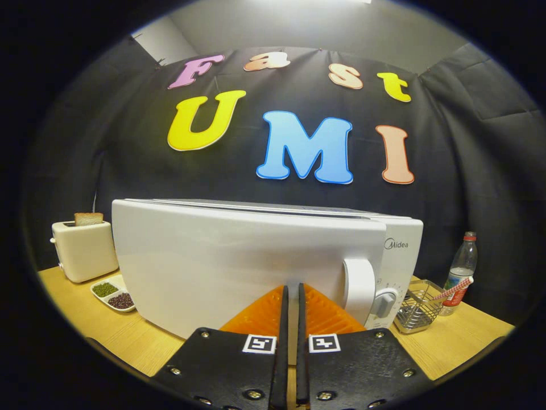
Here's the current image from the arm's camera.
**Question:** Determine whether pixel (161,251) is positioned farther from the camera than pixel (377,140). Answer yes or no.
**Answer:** no

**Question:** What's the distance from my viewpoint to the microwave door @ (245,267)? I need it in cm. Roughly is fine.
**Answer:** approx. 14 centimetres

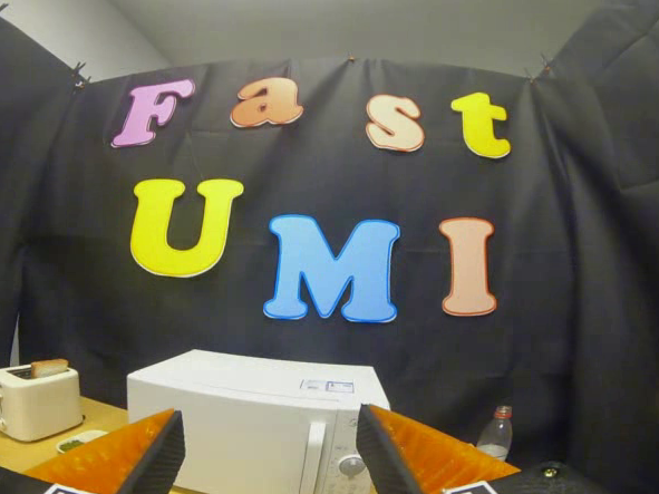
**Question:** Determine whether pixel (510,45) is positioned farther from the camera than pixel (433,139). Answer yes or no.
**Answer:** yes

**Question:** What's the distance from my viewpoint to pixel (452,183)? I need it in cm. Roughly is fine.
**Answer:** approx. 100 centimetres

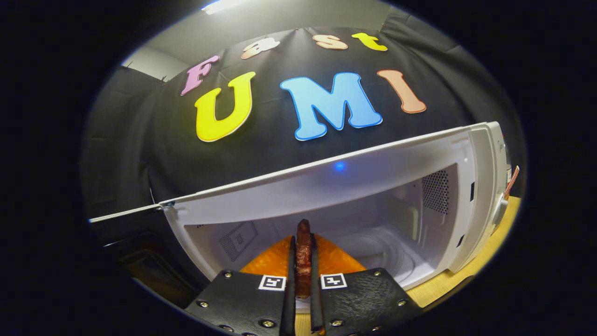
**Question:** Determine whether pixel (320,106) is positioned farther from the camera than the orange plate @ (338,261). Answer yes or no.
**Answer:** yes

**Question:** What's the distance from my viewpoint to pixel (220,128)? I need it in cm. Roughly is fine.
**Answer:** approx. 50 centimetres

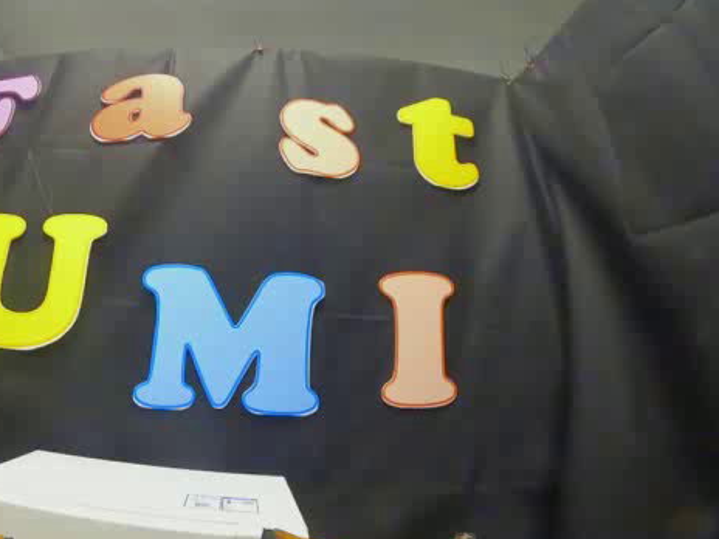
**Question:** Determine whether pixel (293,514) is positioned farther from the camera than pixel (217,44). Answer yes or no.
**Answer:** no

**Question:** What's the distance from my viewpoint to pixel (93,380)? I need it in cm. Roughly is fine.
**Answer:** approx. 78 centimetres

